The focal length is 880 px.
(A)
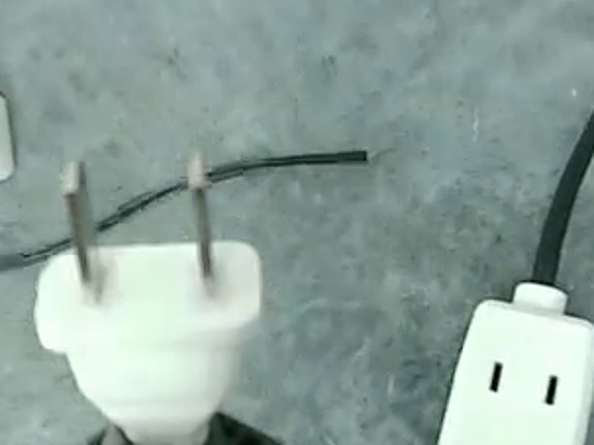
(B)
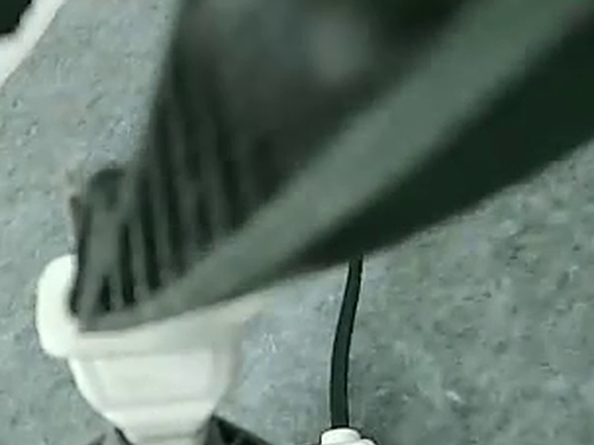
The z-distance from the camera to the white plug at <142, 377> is 9.7 cm.
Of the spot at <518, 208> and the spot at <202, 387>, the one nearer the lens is the spot at <202, 387>.
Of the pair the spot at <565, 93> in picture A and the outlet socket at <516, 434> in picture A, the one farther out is the spot at <565, 93> in picture A.
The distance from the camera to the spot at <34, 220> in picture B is 42.1 cm.
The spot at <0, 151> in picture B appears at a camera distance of 47.5 cm.
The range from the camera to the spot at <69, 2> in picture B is 54.4 cm.
